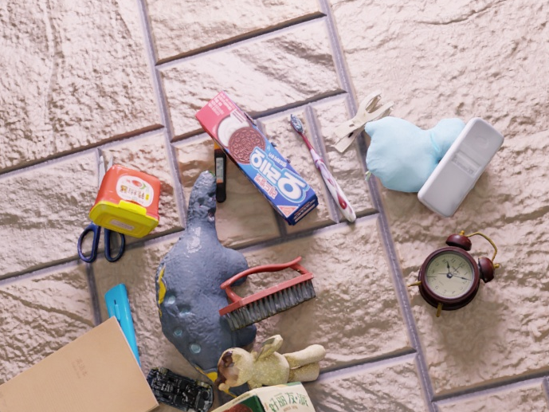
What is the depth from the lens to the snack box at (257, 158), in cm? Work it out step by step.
Edges: (207, 101), (307, 213)
True span across the line of sight ≈ 21.2 cm
Apparent span = √((307 − 207)² + (213 − 101)²) = 150 px
Focal length ≈ 730 px
Depth = focal length × true span / apparent span = 730 × 21.2 / 150 = 103.2 cm
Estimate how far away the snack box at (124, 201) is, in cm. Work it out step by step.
Edges: (96, 197), (159, 218)
True span across the line of sight ≈ 9.6 cm
Apparent span = √((159 − 96)² + (218 − 197)²) = 66 px
Depth = focal length × true span / apparent span = 730 × 9.6 / 66 = 106.2 cm
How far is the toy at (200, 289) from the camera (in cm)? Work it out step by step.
Edges: (190, 193), (214, 378)
True span across the line of sight ≈ 25.7 cm
Apparent span = √((214 − 190)² + (378 − 193)²) = 187 px
Depth = focal length × true span / apparent span = 730 × 25.7 / 187 = 100.3 cm
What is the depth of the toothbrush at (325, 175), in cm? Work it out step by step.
Edges: (292, 114), (354, 222)
True span across the line of sight ≈ 17.9 cm
Apparent span = √((354 − 292)² + (222 − 114)²) = 125 px
Depth = focal length × true span / apparent span = 730 × 17.9 / 125 = 104.5 cm
